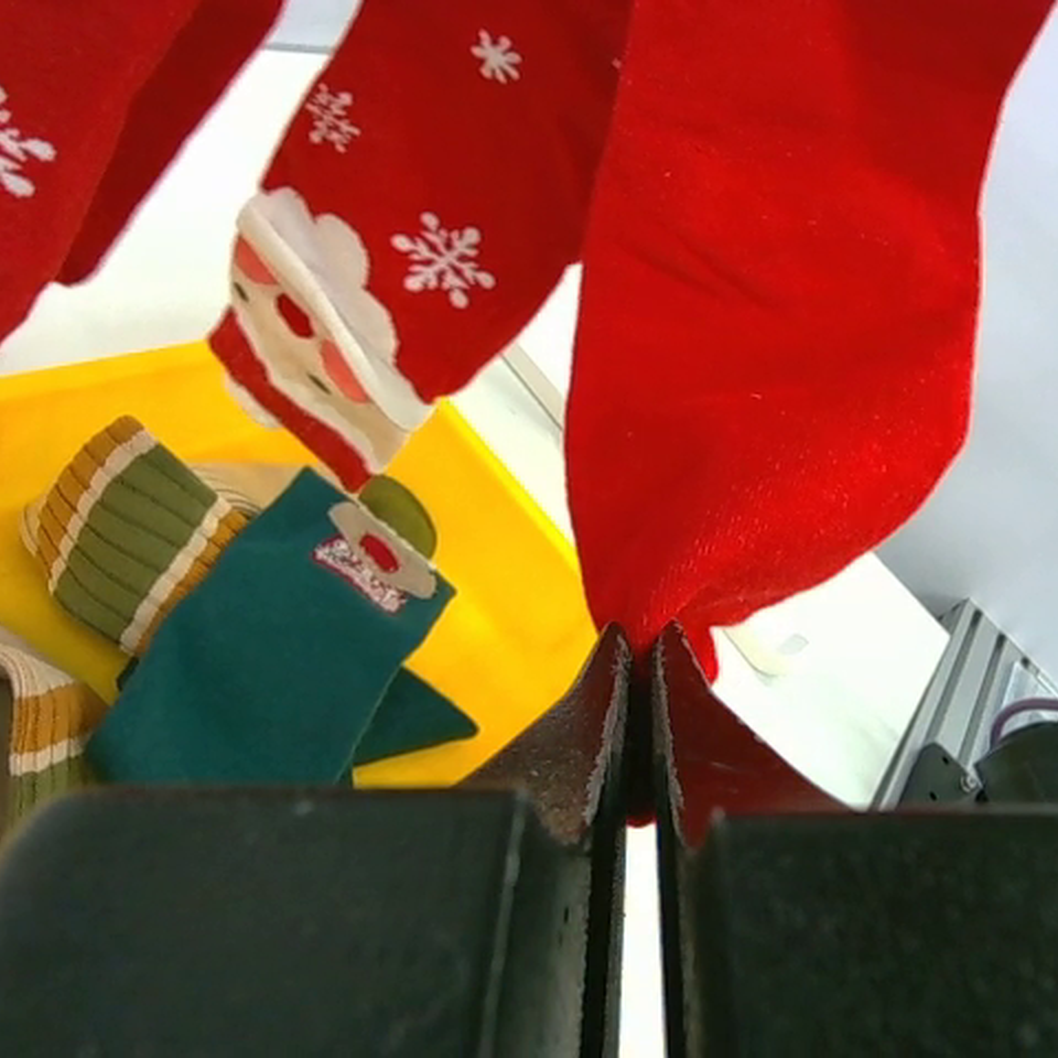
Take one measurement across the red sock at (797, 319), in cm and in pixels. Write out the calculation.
True span ≈ 7.1 cm
Endpoints: (585, 278), (970, 353)
Span in pixels = √((970 − 585)² + (353 − 278)²) = 392 px
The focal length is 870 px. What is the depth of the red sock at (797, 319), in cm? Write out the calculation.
Distance from the camera = focal length × true span / span in pixels = 870 × 7.1 / 392 = 15.8 cm
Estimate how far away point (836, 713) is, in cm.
58.1
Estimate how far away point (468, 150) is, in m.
0.204
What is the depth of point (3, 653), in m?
0.256
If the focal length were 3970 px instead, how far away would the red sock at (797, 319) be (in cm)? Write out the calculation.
Distance from the camera = focal length × true span / span in pixels = 3970 × 7.1 / 392 = 71.9 cm
